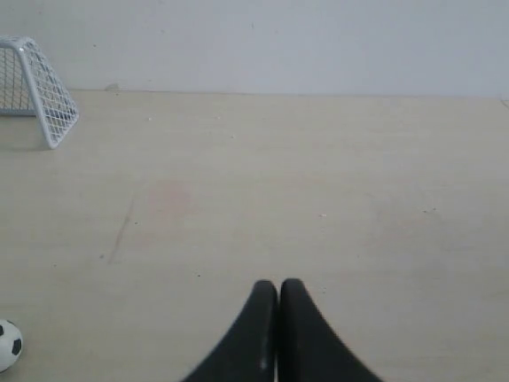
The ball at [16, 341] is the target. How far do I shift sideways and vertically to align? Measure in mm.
174 millimetres left; 121 millimetres down

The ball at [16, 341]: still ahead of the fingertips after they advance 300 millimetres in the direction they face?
Nope

